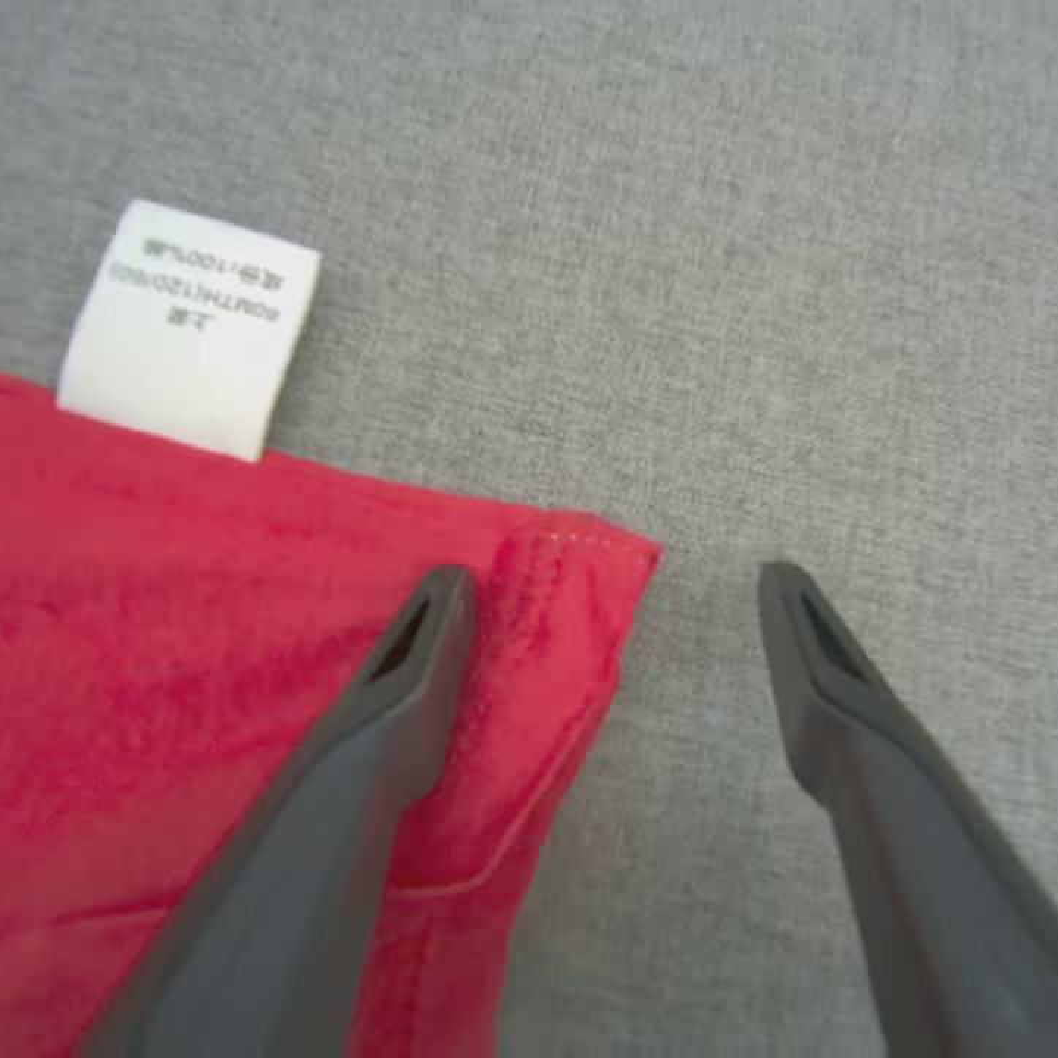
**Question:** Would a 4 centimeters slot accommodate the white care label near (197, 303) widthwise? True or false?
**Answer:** True.

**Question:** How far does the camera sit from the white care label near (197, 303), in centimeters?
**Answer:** 10.3 centimeters.

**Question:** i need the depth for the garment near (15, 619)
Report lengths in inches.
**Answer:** 3.4 inches.

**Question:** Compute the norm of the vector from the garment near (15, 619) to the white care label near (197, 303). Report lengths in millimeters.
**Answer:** 49 millimeters.

